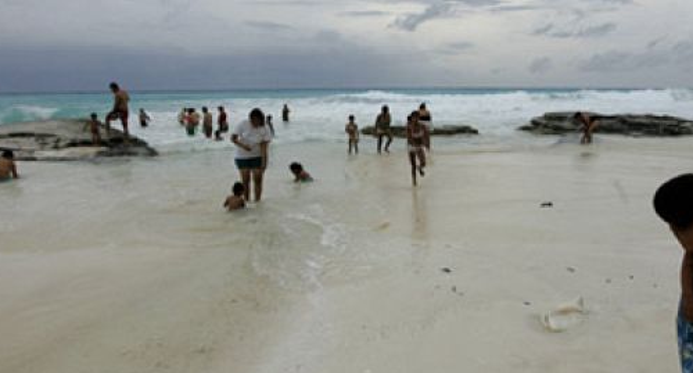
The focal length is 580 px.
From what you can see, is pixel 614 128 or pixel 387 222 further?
pixel 614 128

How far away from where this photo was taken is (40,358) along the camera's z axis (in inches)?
172

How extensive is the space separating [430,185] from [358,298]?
7.15m

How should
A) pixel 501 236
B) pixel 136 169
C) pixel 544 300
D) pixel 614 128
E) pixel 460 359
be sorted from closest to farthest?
pixel 460 359
pixel 544 300
pixel 501 236
pixel 136 169
pixel 614 128

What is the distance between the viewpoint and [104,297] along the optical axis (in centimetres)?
562

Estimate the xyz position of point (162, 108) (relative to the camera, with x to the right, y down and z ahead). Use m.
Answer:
(-17.84, -7.62, 56.88)

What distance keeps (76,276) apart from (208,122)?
20.6 meters

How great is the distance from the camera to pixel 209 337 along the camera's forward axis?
467 cm

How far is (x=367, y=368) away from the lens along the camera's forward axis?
3.98 meters

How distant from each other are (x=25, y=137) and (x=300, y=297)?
1824cm

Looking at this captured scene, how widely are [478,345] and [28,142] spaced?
19.4 m

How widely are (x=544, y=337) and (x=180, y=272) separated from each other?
3.86m

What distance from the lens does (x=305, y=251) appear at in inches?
281

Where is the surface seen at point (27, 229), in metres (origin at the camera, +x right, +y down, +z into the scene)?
(-4.70, 0.62, 8.78)

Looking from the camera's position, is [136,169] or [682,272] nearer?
[682,272]

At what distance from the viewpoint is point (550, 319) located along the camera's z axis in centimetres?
448

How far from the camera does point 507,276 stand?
18.7ft

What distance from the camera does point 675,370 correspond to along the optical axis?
12.0 feet

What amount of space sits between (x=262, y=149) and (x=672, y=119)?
2798cm

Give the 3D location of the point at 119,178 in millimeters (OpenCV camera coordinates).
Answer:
(-5354, -215, 13966)

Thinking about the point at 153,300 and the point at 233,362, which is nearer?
the point at 233,362

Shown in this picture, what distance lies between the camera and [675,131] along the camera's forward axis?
2622 cm

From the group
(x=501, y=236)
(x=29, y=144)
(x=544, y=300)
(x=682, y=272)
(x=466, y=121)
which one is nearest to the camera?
(x=682, y=272)
